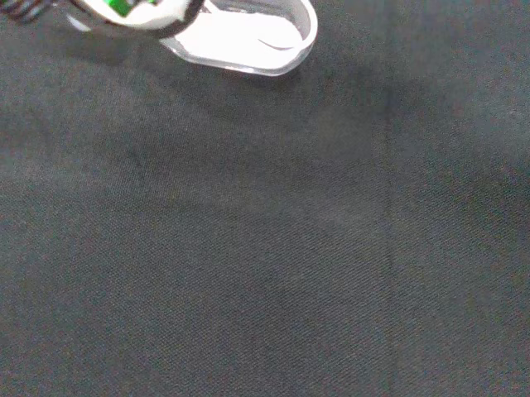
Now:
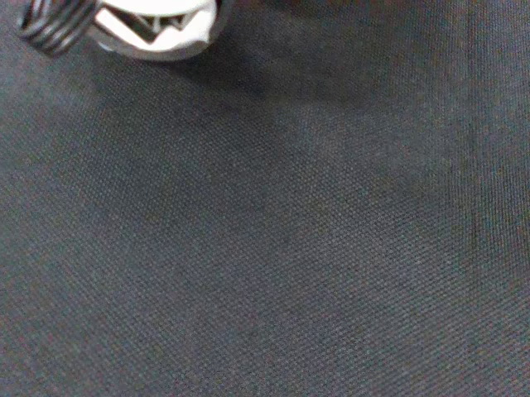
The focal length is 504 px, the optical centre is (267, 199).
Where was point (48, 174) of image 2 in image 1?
[115, 245]
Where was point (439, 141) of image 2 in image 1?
[367, 204]
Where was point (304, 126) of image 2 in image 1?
[277, 200]
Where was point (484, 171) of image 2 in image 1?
[397, 222]
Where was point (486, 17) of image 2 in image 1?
[400, 110]
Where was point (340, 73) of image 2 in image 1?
[300, 159]
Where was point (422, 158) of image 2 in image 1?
[356, 216]
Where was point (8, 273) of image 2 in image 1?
[98, 310]
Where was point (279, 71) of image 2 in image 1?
[259, 161]
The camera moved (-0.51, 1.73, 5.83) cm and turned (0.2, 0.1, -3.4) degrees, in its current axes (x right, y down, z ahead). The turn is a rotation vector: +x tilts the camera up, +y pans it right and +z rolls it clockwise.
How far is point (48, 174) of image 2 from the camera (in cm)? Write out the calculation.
In image 1: (115, 245)
Lens distortion: small
With the camera's turn undone = (115, 245) rotated by (-0.2, -0.1, 3.4) degrees = (111, 238)
Disparity in y = 238 - 174 = 64 px
Pixels from centre = 238 - 199 = 39 px
Depth = (focal length * move down - pixels from centre * move ahead) / disparity = (504 * 1.73 - 39 * 5.83) / 64 = (871.92 - 227.37) / 64 = 644.55 / 64 = 10.1 cm
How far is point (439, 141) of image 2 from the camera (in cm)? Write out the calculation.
In image 1: (367, 204)
Lens distortion: small
With the camera's turn undone = (367, 204) rotated by (-0.2, -0.1, 3.4) degrees = (366, 212)
Disparity in x = 366 - 439 = -73 px
Pixels from centre = 366 - 267 = 99 px
Depth = (focal length * move right - pixels from centre * move ahead) / disparity = (504 * (-0.51) - 99 * 5.83) / (-73) = (-257.04 - 577.17) / (-73) = -834.21 / (-73) = 11.4 cm
